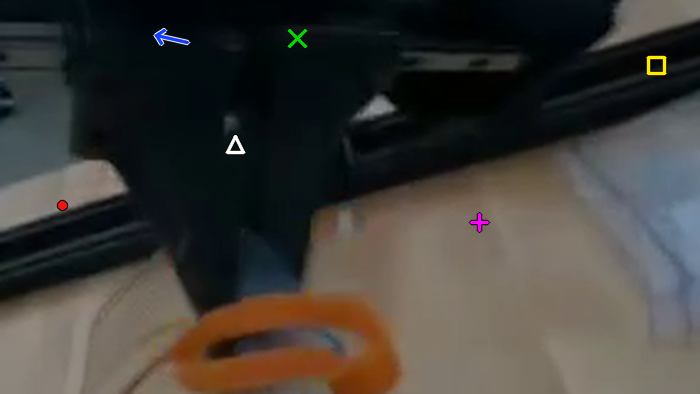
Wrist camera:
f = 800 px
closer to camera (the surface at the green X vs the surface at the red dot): the surface at the green X
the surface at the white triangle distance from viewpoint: 18.3 cm
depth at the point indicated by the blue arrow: 17.0 cm
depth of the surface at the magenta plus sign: 54.0 cm
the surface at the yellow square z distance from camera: 60.3 cm
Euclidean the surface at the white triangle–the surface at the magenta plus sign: 37.5 cm
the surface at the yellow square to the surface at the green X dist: 48.7 cm
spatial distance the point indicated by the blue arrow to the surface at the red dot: 56.1 cm
